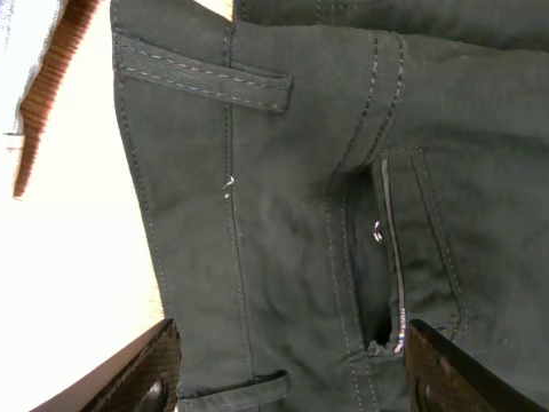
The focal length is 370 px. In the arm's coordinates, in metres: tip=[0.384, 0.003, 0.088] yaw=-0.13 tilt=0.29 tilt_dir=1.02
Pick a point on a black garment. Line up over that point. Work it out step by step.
Black garment: pixel (313, 131)
Spot straight below the gripper: (272, 248)
Offset right in the image ~ 0.009 m
Offset up in the image ~ 0.053 m
Image right, in the arm's axes = (cos(yaw), sin(yaw)) = (cos(-0.13), sin(-0.13)) = (0.992, -0.130)
Image up, in the arm's axes = (-sin(yaw), cos(yaw)) = (0.130, 0.992)
Move = offset right * image right + offset up * image up = 0.009 * (0.992, -0.130) + 0.053 * (0.130, 0.992) = (0.016, 0.051) m
Goal = tip + move = (0.384, 0.003) + (0.016, 0.051) = (0.400, 0.054) m
Length of the move = sqrt(0.016**2 + 0.051**2) = 0.053 m
Lined up before the move (within 0.02 m)? 0.053 >= 0.02, so no
